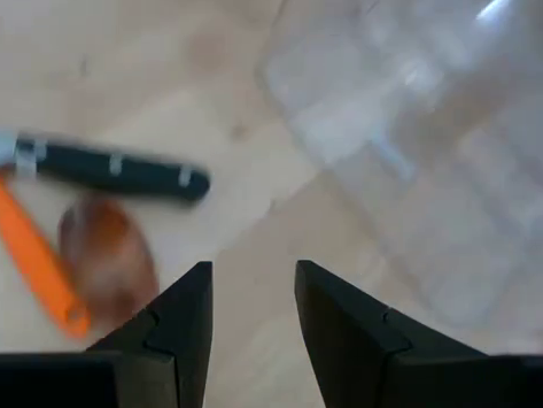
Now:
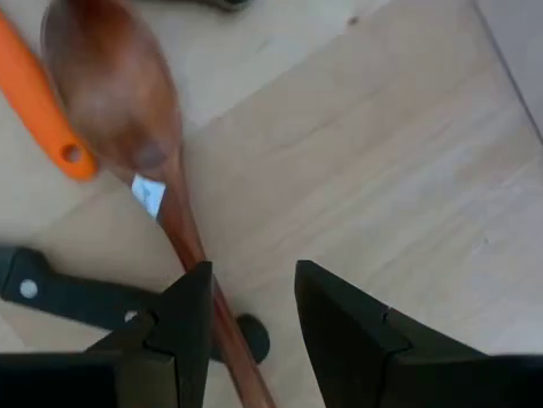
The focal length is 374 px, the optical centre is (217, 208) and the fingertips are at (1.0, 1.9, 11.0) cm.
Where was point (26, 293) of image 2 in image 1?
out of view
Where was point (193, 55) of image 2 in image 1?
[163, 235]
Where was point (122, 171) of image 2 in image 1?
[113, 324]
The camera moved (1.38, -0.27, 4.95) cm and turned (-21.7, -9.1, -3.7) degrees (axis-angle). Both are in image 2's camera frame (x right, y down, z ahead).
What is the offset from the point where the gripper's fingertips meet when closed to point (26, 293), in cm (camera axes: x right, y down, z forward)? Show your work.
Same point in image 1: out of view, so can't triangulate
Depth by eye ≈ 13.6 cm
Right of the camera = (x - centre x) * depth / focal length = (26 - 217) * 13.6 / 374 = -6.9 cm
Down from the camera = (y - centre y) * depth / focal length = (293 - 208) * 13.6 / 374 = 3.1 cm
Offset = (right, down, depth) - fingertips = (-6.9, 3.1, 13.6) - (1.0, 1.9, 11.0) = (-7.9, 1.2, 2.6) cm
Would the fingertips close on that exact spot? no
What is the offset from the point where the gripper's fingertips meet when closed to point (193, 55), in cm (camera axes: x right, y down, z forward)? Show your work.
Same point in image 1: (163, 235)
Lens distortion: small
Corrected for the turn = (163, 235) rotated by (21.7, 9.1, 3.7) degrees = (225, 88)
Disparity in y = 88 - 55 = 33 px
Pixels from centre = 88 - 208 = -120 px
Depth = (focal length * move down - pixels from centre * move ahead) / disparity = (374 * (-0.27) - (-120) * 4.95) / 33 = (-100.98 - (-594)) / 33 = 493.02 / 33 = 14.9 cm
Right of the camera = (x - centre x) * depth / focal length = (193 - 217) * 14.9 / 374 = -1.0 cm
Down from the camera = (y - centre y) * depth / focal length = (55 - 208) * 14.9 / 374 = -6.1 cm
Offset = (right, down, depth) - fingertips = (-1.0, -6.1, 14.9) - (1.0, 1.9, 11.0) = (-2.0, -8.0, 3.9) cm
Would the fingertips close on that exact spot? no
